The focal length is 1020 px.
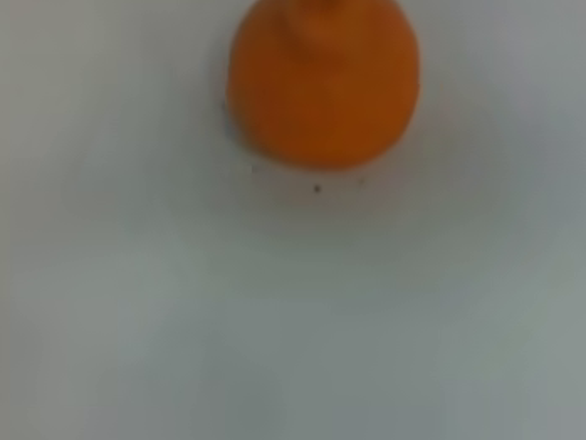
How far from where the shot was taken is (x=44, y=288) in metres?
0.42

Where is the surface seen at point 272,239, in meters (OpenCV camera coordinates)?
(-0.008, 0.008, 0.428)

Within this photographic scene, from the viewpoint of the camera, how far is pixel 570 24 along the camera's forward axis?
1.585 ft

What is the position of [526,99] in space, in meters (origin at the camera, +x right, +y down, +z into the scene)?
(0.105, -0.054, 0.461)

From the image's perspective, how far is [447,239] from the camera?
0.43 m

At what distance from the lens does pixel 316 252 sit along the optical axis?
424 mm

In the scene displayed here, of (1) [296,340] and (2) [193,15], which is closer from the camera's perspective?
(1) [296,340]

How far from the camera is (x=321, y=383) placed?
0.39 meters

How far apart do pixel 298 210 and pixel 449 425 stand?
112 millimetres

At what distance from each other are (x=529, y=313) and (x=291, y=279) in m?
0.10

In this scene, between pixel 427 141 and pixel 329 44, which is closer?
pixel 329 44

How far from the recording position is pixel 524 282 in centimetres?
41.5

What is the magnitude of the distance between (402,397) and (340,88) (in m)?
0.12

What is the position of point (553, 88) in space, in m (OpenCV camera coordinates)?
(0.118, -0.060, 0.464)

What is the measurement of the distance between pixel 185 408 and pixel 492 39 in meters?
0.23

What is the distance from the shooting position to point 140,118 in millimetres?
461

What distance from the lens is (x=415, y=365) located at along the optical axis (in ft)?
1.30

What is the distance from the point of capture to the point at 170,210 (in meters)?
0.44

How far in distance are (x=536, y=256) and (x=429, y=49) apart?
0.12 meters

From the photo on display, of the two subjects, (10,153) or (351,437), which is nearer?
(351,437)

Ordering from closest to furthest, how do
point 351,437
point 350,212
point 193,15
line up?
point 351,437 → point 350,212 → point 193,15

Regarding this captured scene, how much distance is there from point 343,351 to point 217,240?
72 millimetres

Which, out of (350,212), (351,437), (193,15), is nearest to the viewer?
(351,437)
